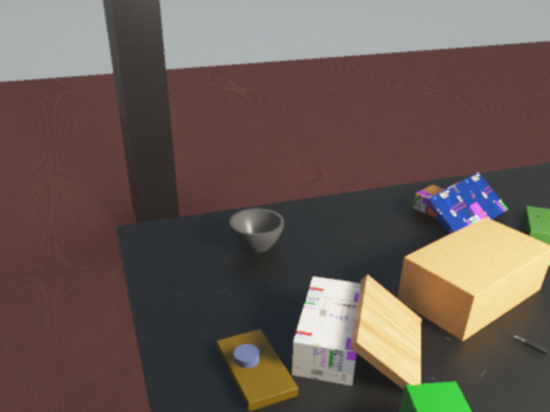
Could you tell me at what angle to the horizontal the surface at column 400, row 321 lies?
37 deg

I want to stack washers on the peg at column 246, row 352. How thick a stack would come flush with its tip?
0.4 inches

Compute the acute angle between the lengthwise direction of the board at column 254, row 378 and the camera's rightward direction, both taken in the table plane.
66 deg

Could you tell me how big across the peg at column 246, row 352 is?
1.1 inches

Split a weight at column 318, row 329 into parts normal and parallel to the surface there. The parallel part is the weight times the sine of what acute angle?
0 deg

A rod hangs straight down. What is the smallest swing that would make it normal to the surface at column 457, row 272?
0 deg

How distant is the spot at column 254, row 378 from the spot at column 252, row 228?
12.7 inches

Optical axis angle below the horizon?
27 deg

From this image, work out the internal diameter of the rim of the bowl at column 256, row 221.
2.9 inches

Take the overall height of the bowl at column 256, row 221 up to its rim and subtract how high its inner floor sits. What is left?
1.6 inches

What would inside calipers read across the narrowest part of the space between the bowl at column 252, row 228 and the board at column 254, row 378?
6.9 inches

